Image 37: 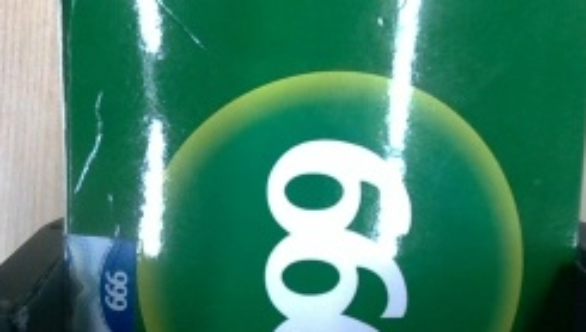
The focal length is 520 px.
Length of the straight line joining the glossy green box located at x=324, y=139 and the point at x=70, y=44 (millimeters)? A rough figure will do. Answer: 33 mm.
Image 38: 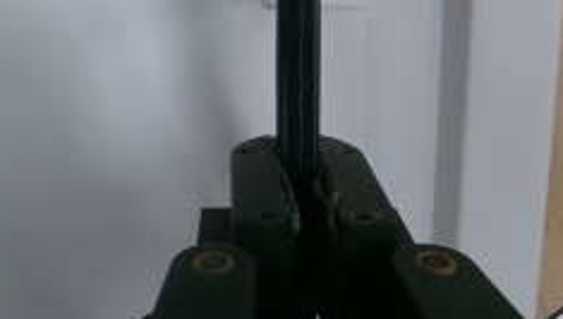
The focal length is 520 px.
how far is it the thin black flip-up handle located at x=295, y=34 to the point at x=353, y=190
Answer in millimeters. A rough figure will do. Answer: 28 mm.
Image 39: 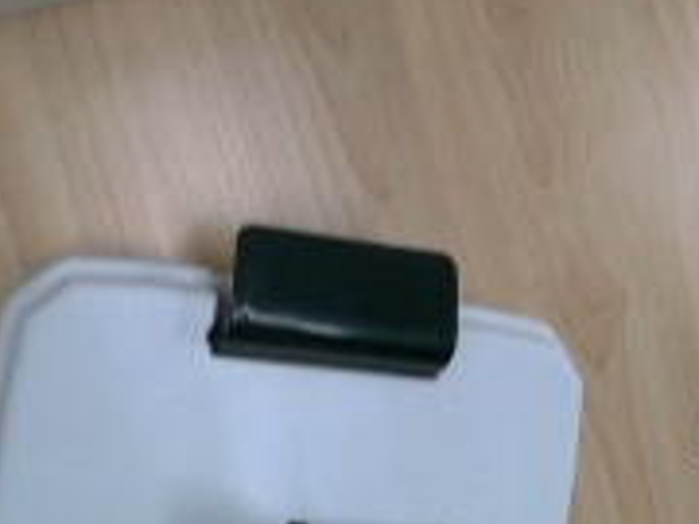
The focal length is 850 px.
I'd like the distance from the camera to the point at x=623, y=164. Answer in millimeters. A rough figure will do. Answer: 305 mm.
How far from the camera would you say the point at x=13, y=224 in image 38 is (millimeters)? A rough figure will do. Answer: 140 mm.
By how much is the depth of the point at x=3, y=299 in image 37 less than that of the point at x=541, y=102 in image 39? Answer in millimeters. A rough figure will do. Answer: 232 mm.
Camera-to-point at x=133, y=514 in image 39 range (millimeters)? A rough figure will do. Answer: 219 mm.
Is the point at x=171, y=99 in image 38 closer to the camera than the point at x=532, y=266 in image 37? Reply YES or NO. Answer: NO.
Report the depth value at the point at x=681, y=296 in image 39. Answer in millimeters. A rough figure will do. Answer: 317 mm.
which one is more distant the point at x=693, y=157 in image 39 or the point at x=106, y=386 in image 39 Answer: The point at x=693, y=157 in image 39.
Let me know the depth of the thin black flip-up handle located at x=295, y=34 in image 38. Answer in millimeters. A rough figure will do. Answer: 89 mm.
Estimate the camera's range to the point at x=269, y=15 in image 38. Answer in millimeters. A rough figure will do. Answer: 154 mm.
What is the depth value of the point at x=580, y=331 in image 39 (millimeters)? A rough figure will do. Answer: 302 mm.
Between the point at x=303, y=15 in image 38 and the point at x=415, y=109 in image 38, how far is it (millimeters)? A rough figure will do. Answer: 96 mm.
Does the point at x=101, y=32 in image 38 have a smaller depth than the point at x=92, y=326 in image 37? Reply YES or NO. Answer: NO.
